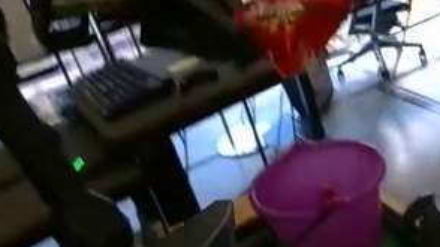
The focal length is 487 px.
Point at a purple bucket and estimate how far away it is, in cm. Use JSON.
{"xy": [324, 207], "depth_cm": 50.9}
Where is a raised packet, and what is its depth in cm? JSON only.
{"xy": [290, 15], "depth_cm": 25.8}
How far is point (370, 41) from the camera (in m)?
3.640
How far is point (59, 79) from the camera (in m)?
2.945
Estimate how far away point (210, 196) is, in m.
2.573
